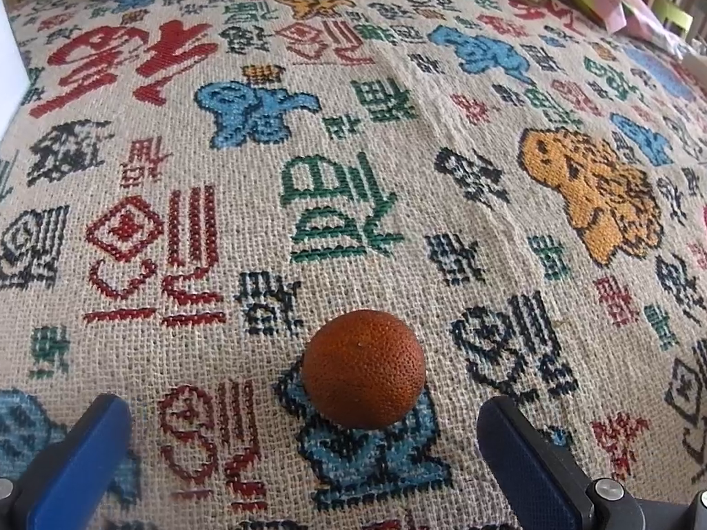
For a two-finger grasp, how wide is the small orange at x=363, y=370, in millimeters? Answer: ~31 mm
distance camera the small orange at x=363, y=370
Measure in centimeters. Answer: ~10.0 cm
